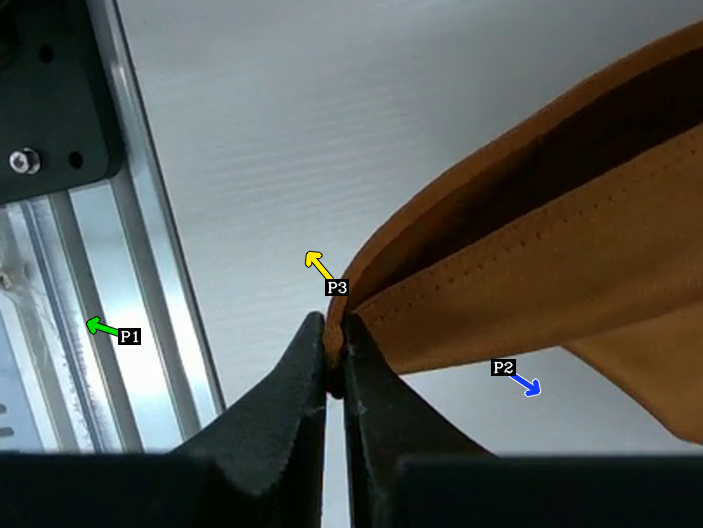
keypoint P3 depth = 24.8 centimetres.
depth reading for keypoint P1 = 27.2 centimetres.
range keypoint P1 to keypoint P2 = 17.4 centimetres.
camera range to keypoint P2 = 24.1 centimetres.
